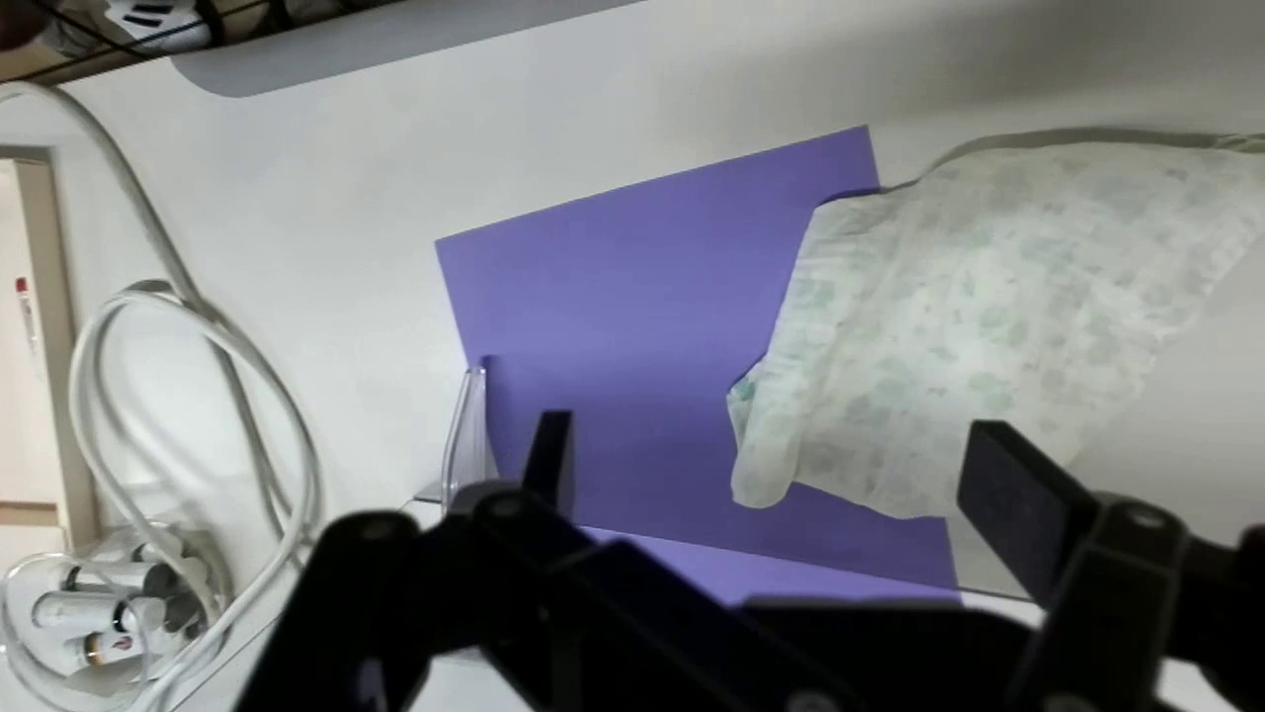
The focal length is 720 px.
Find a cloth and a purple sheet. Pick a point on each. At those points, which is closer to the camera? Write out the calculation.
Cloth: at (999, 285), depth ~ 36.0 cm
Purple sheet: at (617, 290), depth ~ 42.8 cm
Depths: 36.0 < 42.8
Closer: cloth
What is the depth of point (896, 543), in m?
0.425
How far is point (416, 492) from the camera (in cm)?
48.0
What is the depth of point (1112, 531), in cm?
11.1
